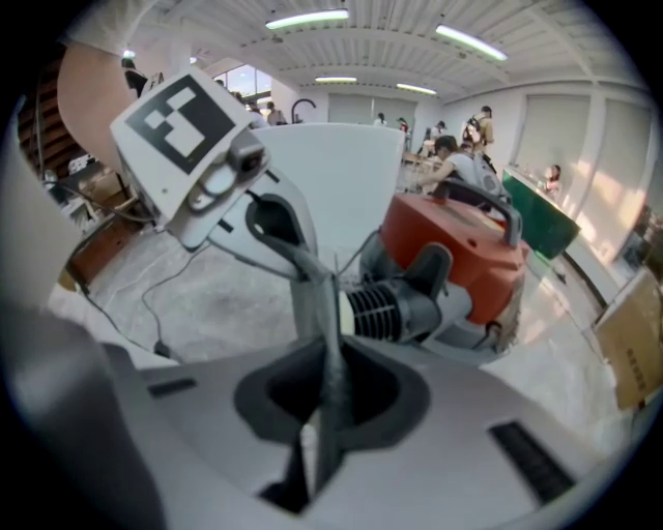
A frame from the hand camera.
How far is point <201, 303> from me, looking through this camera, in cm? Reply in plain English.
Somewhere near 54.5 cm.
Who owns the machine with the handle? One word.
Unknown
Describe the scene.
A fisheye view shows a bright room with a pale floor, ceiling lights and several people in the background. In the middle is a red-orange machine with a handle and a black ribbed part, next to a white device bearing a black-and-white square marker. There are cables on the floor to the left, and a green counter and some cardboard to the right.
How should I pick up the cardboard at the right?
Hold it by its edges with a light grip so that it doesn't bend or crush.
